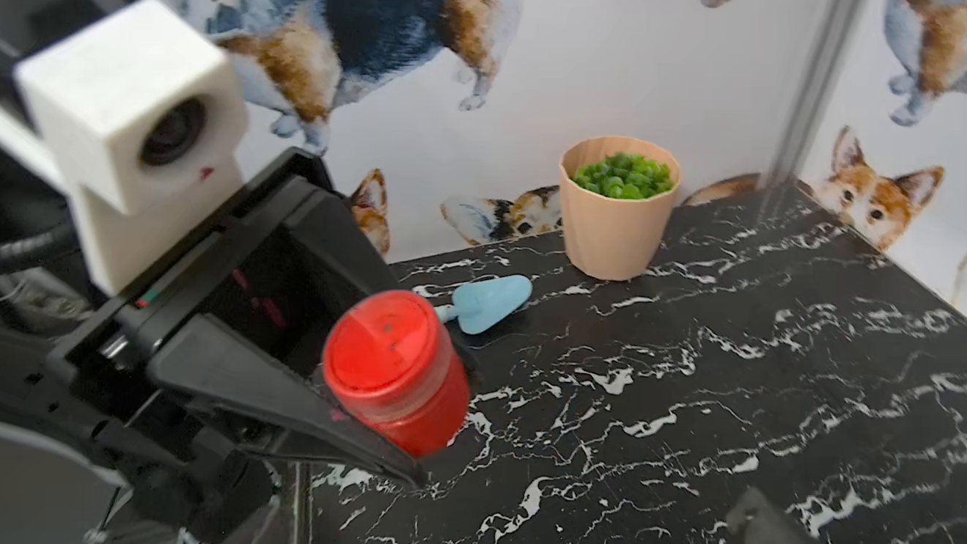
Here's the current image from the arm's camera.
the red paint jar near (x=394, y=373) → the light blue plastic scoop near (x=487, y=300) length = 423 millimetres.
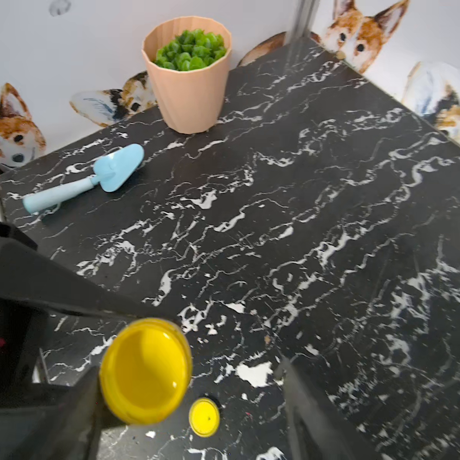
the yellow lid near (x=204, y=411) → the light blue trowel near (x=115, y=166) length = 349 millimetres.
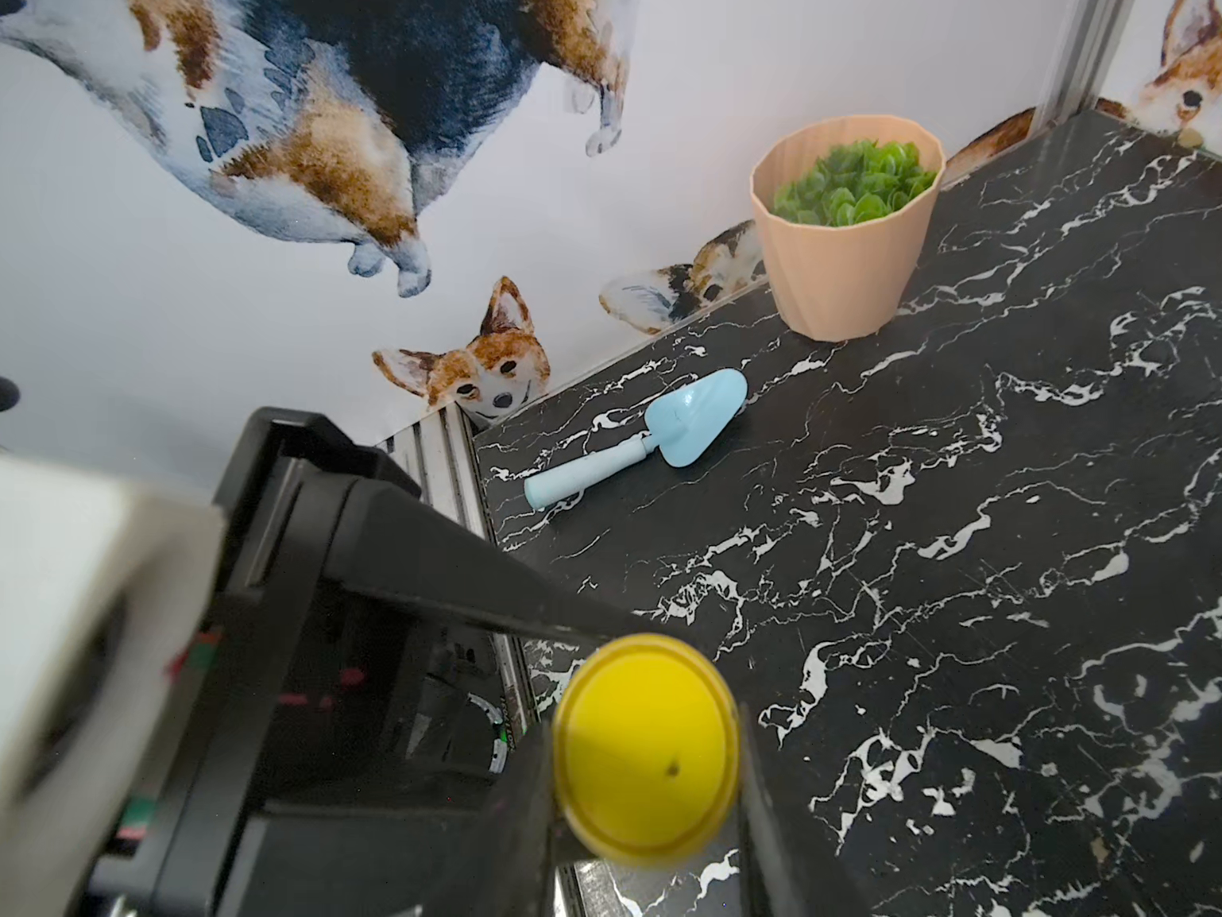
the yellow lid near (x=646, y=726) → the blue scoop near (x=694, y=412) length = 359 millimetres.
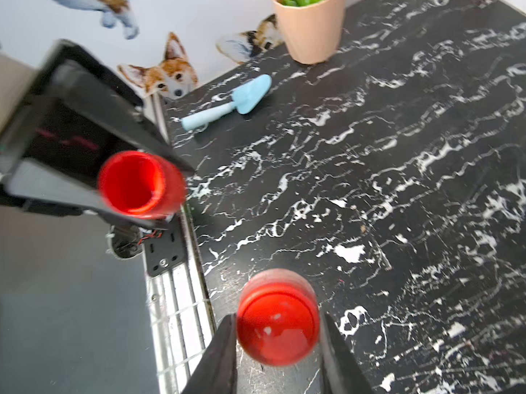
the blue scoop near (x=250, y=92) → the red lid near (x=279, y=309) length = 474 millimetres.
